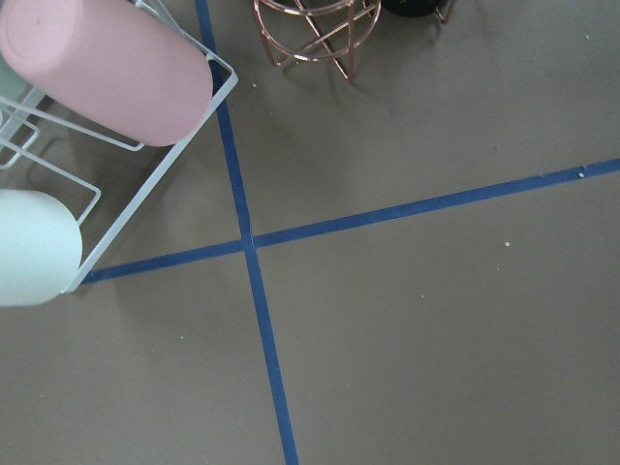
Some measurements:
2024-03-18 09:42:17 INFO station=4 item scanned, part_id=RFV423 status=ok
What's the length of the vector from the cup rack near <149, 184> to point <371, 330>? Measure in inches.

8

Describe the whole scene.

A grey surface is crossed by two blue lines that meet near the middle. On the left, a white wire rack holds a pink cup and a white cup, with part of a pale green item at the edge. At the top there is a copper-coloured wire stand, and something black is partly visible next to it.

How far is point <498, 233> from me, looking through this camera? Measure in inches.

14

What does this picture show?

It shows a grey surface marked with crossing blue lines, with a white rack of cups on the left and a copper-coloured wire stand at the top.

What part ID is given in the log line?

The part ID is RFV423.

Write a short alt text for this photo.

Pastel cups on a white wire rack beside a copper-coloured wire stand on a grey surface with blue lines.

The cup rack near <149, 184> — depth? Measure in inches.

14

